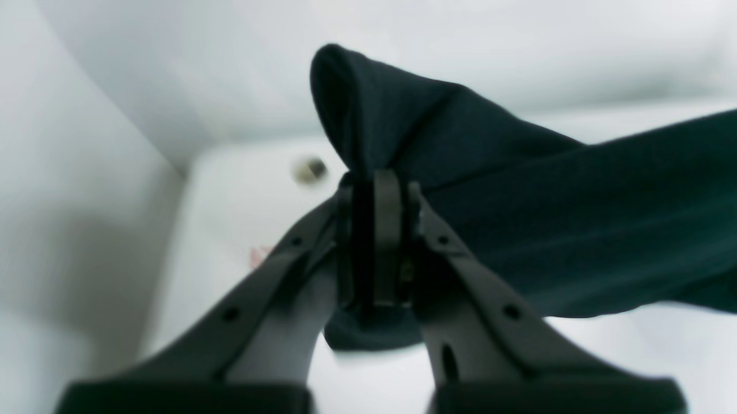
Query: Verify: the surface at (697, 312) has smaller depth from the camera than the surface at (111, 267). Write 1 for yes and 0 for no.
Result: 1
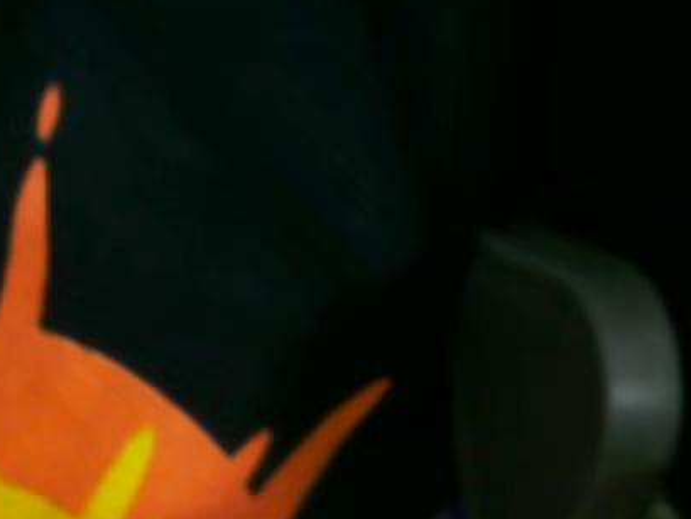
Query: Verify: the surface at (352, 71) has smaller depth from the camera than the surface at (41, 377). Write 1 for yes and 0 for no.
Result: 1
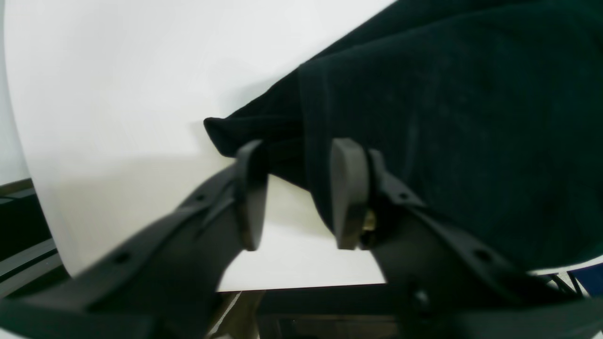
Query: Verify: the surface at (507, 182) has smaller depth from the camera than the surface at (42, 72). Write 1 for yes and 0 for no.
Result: 1
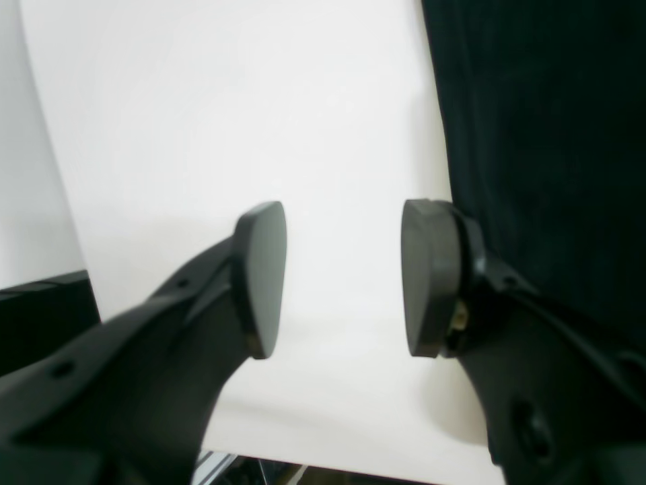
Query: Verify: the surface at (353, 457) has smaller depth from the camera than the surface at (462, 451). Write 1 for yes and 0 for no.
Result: 0
